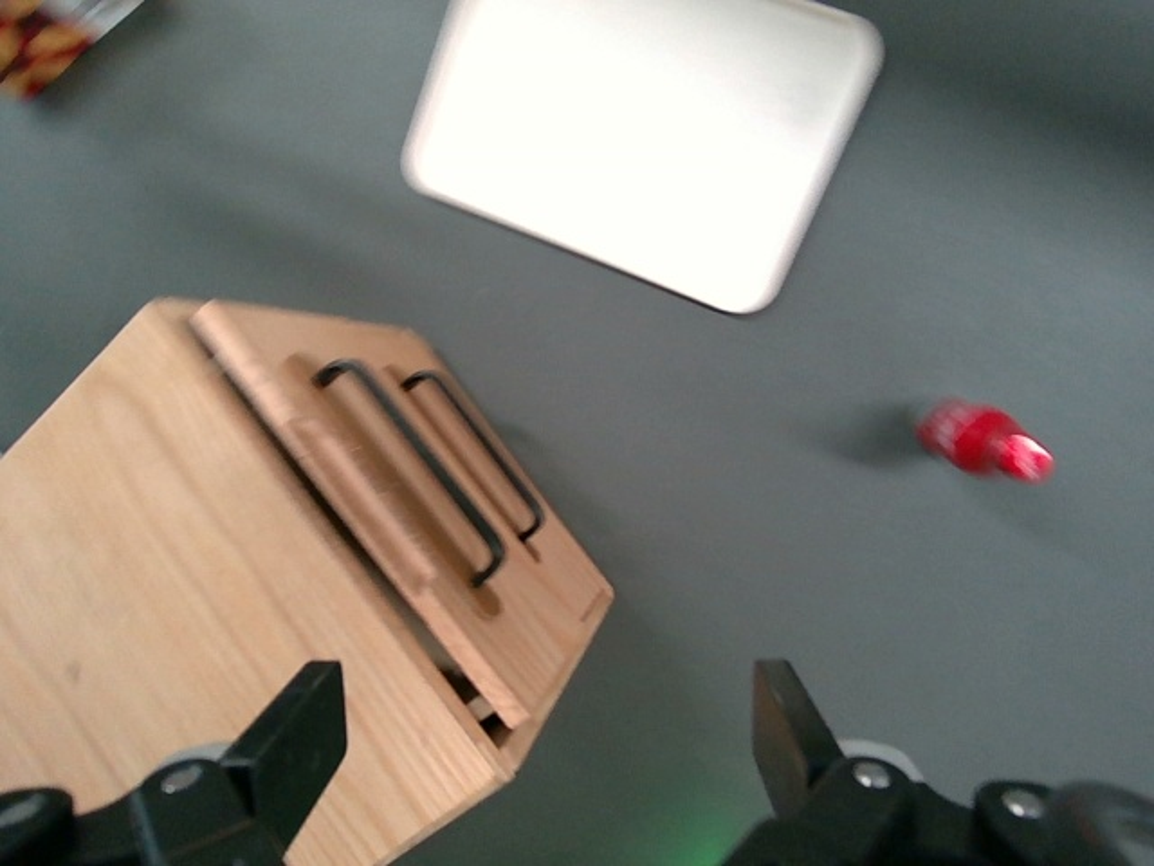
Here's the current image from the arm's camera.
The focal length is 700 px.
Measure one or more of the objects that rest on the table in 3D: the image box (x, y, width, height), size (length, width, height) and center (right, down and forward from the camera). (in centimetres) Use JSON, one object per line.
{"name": "red bottle", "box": [916, 399, 137, 85], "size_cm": [5.4, 4.6, 15.6], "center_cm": [30.9, 0.2, 53.8]}

